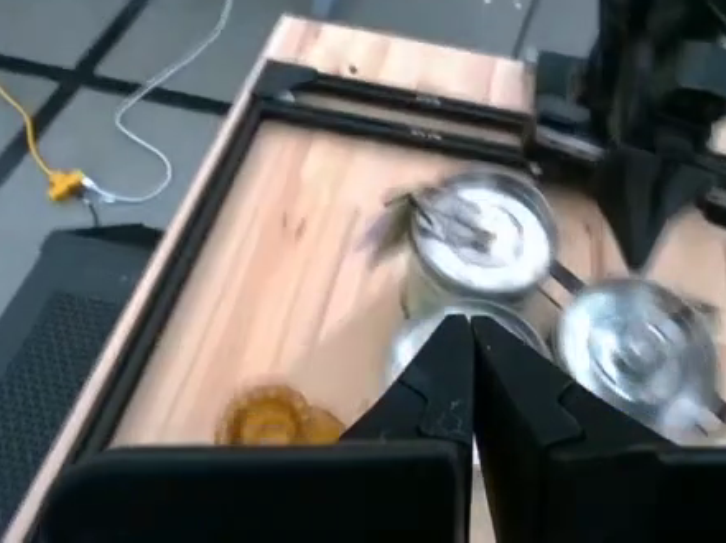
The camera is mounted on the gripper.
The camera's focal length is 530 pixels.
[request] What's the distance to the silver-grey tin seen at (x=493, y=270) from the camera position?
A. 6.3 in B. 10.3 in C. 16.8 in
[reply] B. 10.3 in
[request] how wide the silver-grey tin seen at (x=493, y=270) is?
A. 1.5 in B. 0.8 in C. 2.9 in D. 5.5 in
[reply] C. 2.9 in
